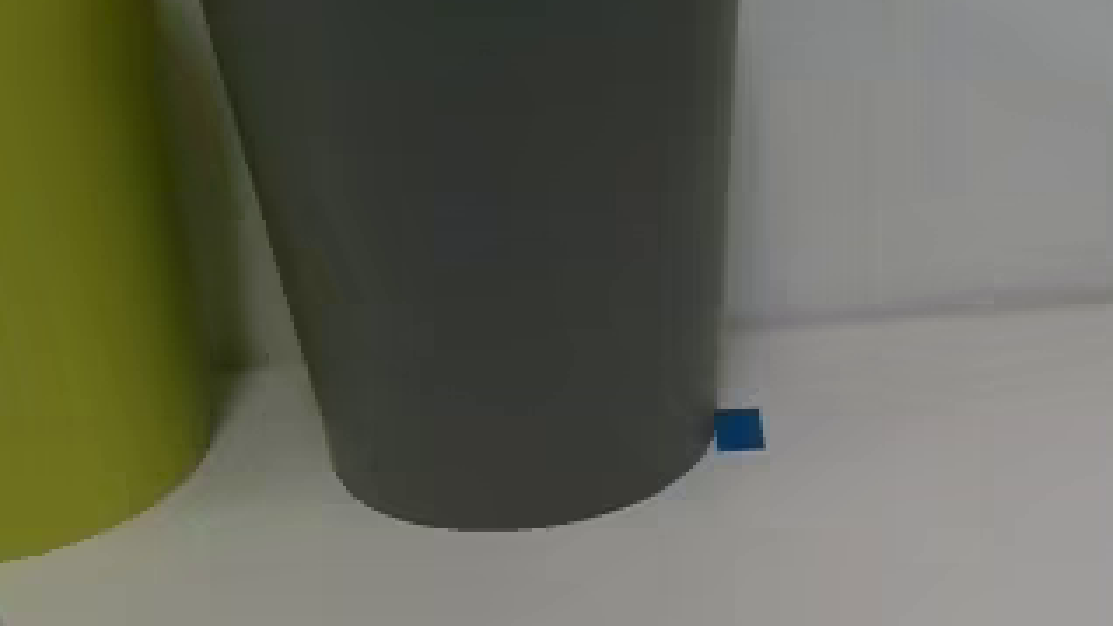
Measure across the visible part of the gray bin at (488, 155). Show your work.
True size ~ 16.3 cm
Opposite edges: (264, 211), (726, 151)
Apparent size = sqrt((726 - 264)**2 + (211 - 151)**2) = 466 px
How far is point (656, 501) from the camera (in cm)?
51.6
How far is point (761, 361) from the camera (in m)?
0.625
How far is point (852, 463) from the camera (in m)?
0.534
